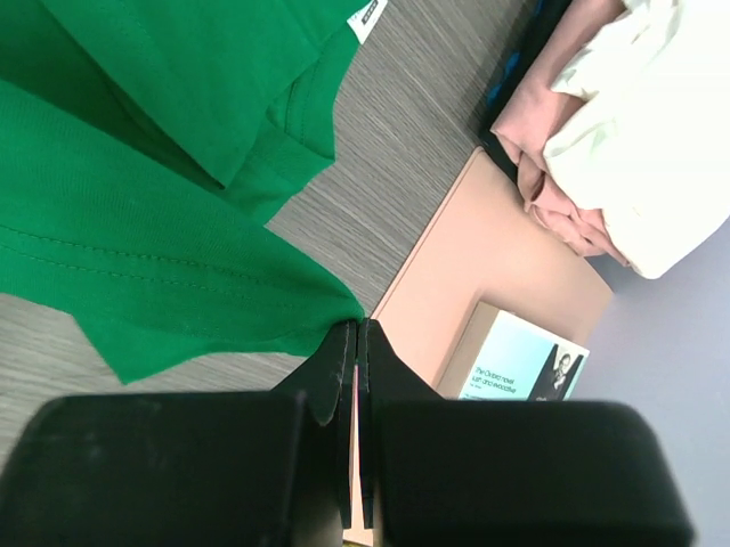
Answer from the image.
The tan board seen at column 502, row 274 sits 354 mm from the camera.
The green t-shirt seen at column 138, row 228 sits 144 mm from the camera.
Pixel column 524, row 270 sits 365 mm from the camera.
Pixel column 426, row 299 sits 323 mm from the camera.
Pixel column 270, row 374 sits 276 mm from the camera.
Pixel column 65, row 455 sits 31 mm from the camera.
